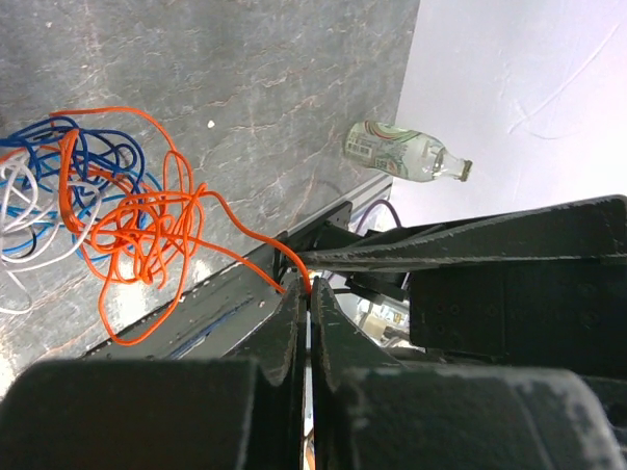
the surface at 496,443 distance from lens: 3.0 centimeters
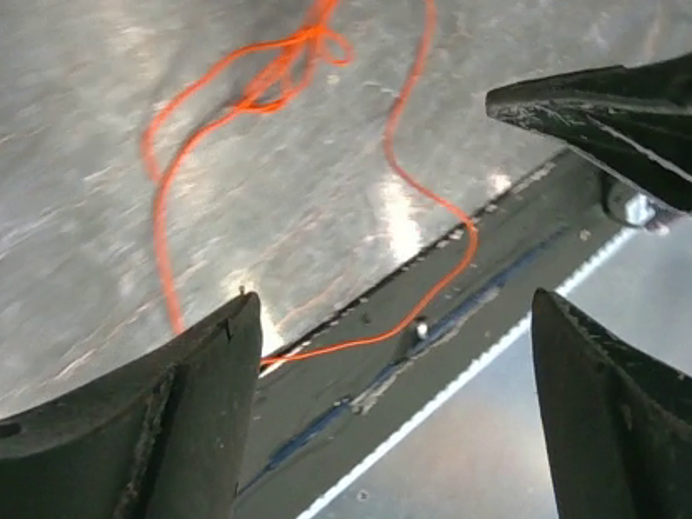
the surface at 152,504 distance from lens: 8.9 centimeters
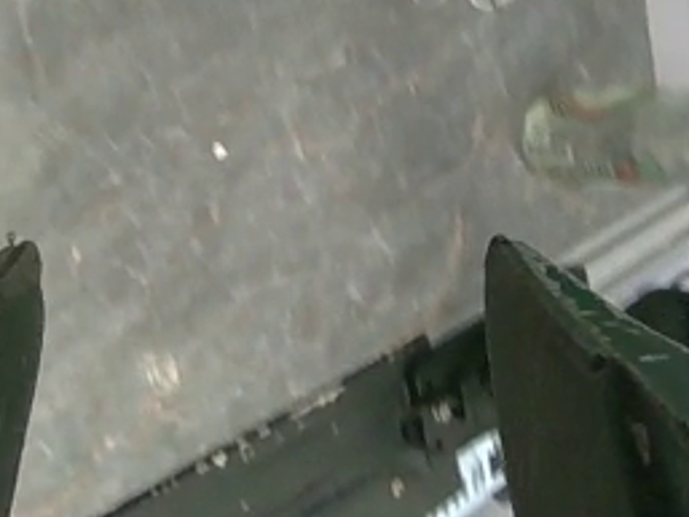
the surface at 462,320 distance from lens: 70.3 centimeters
